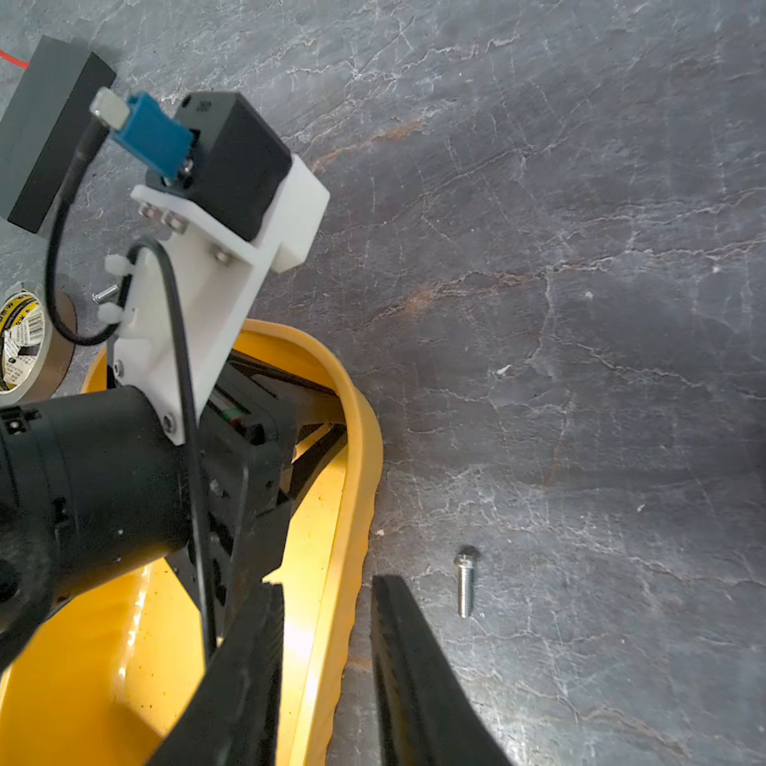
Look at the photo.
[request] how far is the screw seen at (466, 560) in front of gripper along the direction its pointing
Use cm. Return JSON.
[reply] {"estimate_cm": 7.4}
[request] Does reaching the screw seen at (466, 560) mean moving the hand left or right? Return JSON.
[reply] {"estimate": "right"}
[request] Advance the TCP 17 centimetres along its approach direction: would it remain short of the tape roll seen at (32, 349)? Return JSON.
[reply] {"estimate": true}
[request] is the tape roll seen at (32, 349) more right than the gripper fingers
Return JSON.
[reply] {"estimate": false}
